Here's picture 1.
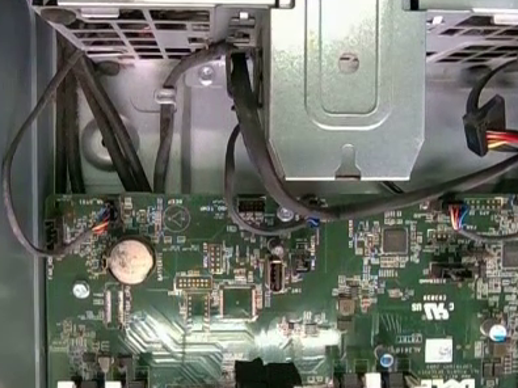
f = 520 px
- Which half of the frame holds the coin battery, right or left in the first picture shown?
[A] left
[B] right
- A
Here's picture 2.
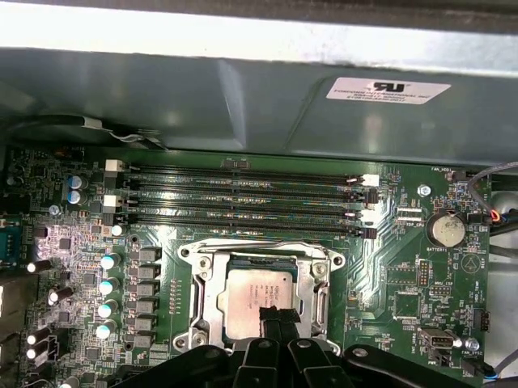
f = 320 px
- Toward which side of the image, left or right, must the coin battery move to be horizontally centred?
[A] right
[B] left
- B
